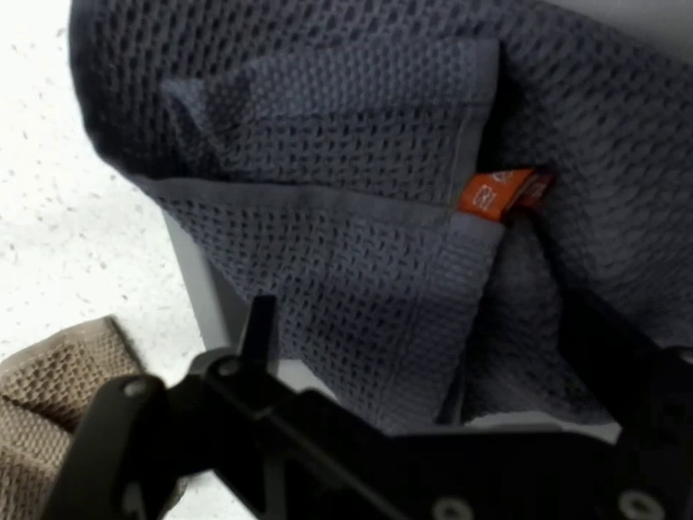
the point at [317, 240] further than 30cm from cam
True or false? false
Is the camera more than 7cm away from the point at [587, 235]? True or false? true
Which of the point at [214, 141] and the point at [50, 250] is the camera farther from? the point at [50, 250]
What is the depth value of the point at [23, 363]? about 24.1cm
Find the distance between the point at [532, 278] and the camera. about 16.4cm
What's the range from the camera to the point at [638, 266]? about 16.2cm
